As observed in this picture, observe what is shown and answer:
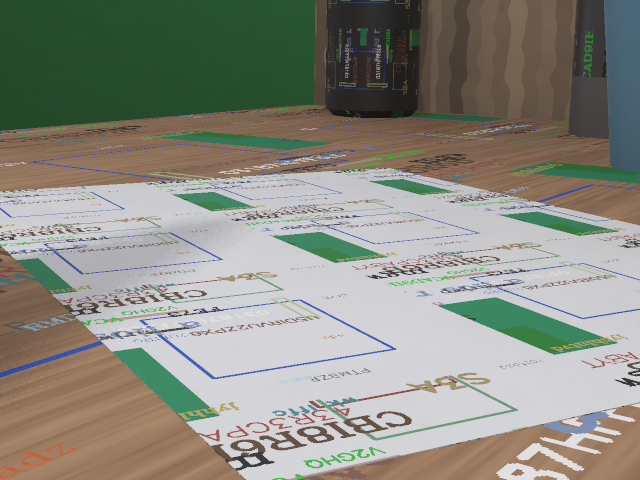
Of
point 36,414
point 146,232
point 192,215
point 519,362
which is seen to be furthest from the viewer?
point 192,215

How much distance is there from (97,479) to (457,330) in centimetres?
10.1

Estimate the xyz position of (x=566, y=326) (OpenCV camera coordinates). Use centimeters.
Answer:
(5.7, 2.0, 22.9)

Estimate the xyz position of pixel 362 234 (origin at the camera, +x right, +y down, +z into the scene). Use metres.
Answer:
(0.014, -0.002, 0.332)

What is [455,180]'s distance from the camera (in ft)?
1.510

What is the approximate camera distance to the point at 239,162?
51.4 cm

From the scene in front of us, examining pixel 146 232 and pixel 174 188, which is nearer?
pixel 146 232

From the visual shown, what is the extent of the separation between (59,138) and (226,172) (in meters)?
0.186

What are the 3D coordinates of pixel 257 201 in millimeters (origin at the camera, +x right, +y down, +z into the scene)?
(-25, -15, 394)

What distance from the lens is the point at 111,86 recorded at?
3836 mm

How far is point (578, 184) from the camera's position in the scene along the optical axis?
453 millimetres

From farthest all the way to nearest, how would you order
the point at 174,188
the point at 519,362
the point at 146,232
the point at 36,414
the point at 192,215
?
the point at 174,188, the point at 192,215, the point at 146,232, the point at 519,362, the point at 36,414

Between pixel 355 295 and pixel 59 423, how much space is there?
0.102 m

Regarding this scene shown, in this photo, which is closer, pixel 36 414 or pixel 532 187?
pixel 36 414

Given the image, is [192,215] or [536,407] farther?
[192,215]

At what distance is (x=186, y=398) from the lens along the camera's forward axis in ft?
0.595

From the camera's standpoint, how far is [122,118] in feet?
12.629

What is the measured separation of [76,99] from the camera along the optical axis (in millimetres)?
3885

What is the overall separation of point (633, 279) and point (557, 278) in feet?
0.069

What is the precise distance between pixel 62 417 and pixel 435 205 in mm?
240

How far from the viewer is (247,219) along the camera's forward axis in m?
0.356

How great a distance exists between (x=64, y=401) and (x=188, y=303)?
2.67 inches

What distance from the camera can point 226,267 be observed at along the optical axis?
28.3cm
